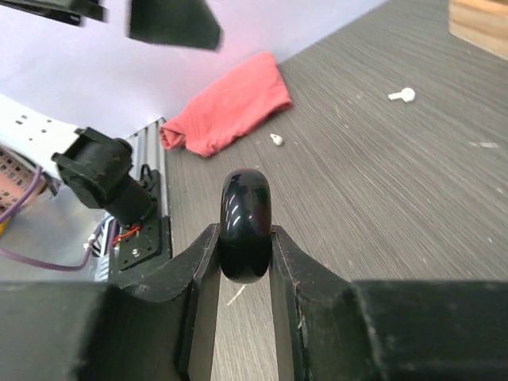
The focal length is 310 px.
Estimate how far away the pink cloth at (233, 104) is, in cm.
56.5
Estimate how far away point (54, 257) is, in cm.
54.2
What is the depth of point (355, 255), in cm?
29.9
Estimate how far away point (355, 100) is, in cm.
45.3
